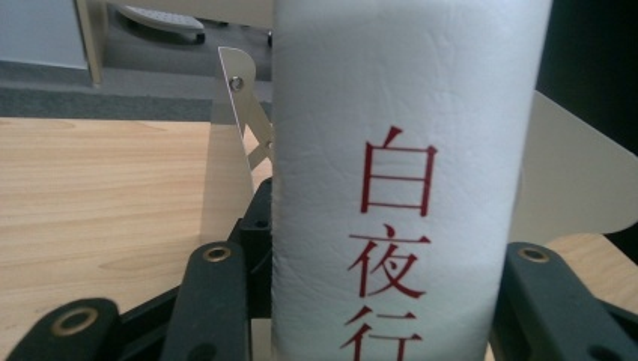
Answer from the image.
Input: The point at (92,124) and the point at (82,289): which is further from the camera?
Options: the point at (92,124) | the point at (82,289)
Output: the point at (92,124)
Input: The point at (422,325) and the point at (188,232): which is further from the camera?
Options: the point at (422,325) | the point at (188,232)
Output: the point at (188,232)
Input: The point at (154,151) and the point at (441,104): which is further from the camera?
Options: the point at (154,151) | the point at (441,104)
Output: the point at (154,151)
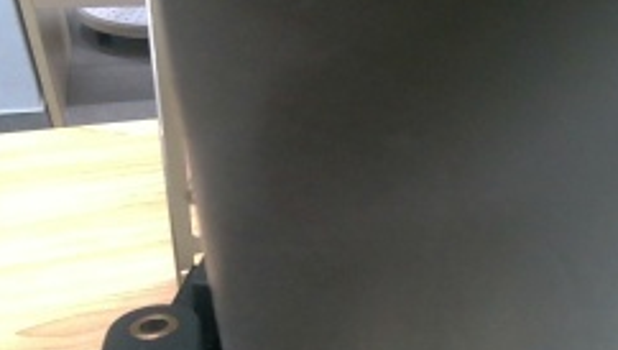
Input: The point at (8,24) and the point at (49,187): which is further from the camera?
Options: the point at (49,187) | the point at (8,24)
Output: the point at (8,24)
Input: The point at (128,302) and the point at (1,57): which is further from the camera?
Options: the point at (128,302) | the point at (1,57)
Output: the point at (1,57)
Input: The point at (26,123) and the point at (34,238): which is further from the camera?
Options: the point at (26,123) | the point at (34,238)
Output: the point at (26,123)
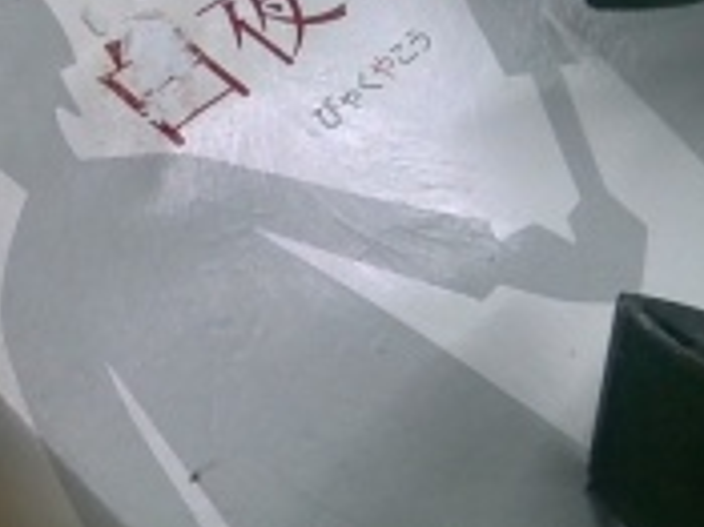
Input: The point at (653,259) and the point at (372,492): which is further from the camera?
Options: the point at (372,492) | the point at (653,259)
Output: the point at (653,259)
